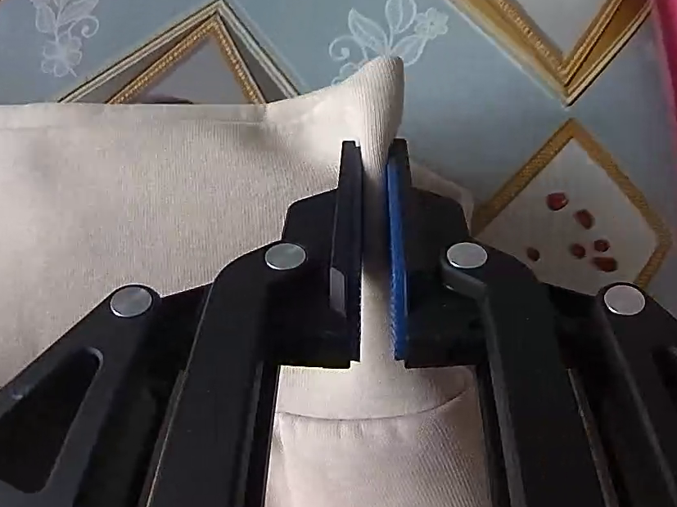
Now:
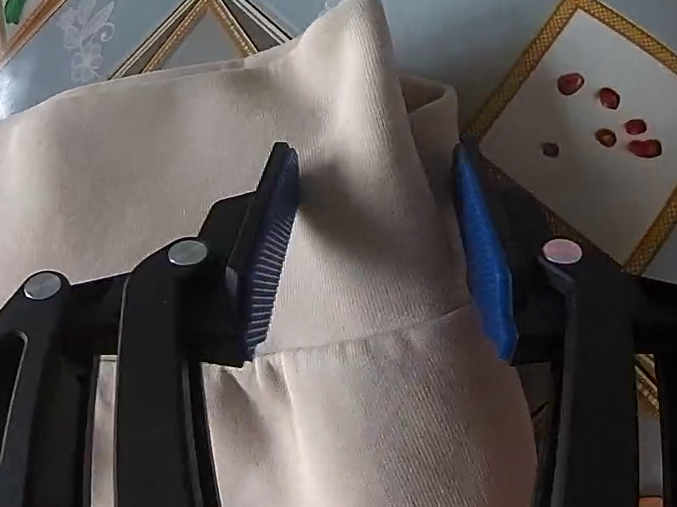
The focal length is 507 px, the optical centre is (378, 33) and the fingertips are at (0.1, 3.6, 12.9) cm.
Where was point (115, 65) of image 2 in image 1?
[97, 69]
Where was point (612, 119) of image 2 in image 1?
[585, 237]
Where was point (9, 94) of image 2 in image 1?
out of view
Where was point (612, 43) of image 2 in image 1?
[594, 174]
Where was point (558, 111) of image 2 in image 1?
[544, 223]
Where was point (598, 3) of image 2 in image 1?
[588, 137]
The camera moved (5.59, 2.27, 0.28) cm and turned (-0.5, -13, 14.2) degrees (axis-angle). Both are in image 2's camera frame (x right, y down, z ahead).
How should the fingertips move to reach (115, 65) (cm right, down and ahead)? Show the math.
Same point in image 1: (97, 69)
Lens distortion: noticeable, but triangulation still works here
Corrected for the turn = (97, 69) rotated by (0.5, 13, -14.2) degrees = (247, 110)
Shift in x = 247 - 115 = 132 px
Pixels from centre = 247 - 378 = -131 px
Depth = (focal length * move right - pixels from centre * move ahead) / shift = (507 * 5.59 - (-131) * 0.28) / 132 = (2834.13 - (-36.68)) / 132 = 2870.81 / 132 = 21.7 cm
Right of the camera: about -12.5 cm
Down from the camera: about 1.5 cm
Offset = (right, down, depth) - fingertips = (-12.5, 1.5, 21.7) - (0.1, 3.6, 12.9) = (-12.6, -2.1, 8.8) cm
Would the fingertips close on that exact spot? no
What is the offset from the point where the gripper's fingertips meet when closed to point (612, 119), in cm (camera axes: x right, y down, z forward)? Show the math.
Same point in image 1: (585, 237)
Lens distortion: too large to triangulate
Depth by eye: about 13.8 cm
Right of the camera: about 7.0 cm
Down from the camera: about 2.6 cm
Offset = (right, down, depth) - fingertips = (7.0, 2.6, 13.8) - (0.1, 3.6, 12.9) = (6.9, -1.0, 0.9) cm
Would the fingertips close on that exact spot? no
